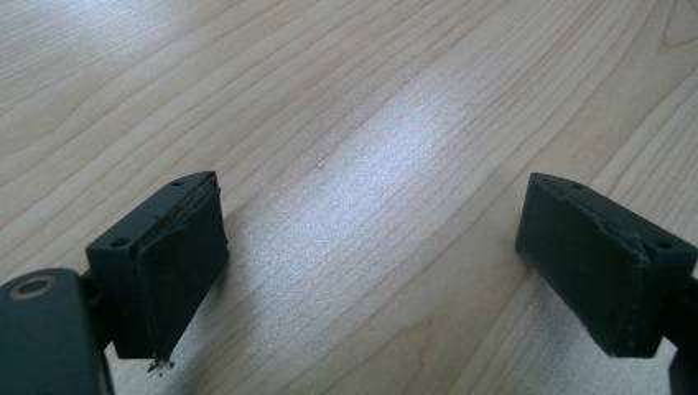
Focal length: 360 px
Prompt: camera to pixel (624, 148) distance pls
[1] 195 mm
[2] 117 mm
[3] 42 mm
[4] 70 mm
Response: [2]

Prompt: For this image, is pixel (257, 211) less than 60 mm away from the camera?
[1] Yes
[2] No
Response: [2]

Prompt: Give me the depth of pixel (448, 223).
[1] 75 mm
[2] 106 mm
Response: [2]

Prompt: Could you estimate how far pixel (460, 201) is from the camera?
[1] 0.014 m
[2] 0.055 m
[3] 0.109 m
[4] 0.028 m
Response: [3]

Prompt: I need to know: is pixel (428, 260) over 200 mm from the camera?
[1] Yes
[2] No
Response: [2]

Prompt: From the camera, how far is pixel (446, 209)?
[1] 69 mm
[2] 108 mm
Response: [2]

